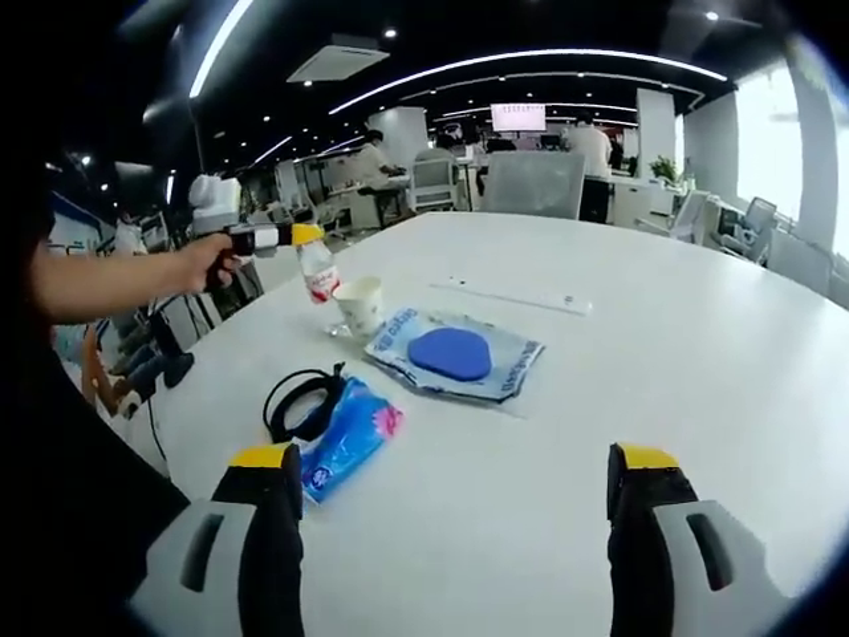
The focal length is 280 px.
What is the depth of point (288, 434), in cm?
25.4
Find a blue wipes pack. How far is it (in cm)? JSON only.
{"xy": [441, 352], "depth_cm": 35.3}
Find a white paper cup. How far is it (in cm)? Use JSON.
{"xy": [354, 311], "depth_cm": 37.0}
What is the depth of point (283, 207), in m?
4.418
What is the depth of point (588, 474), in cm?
20.4
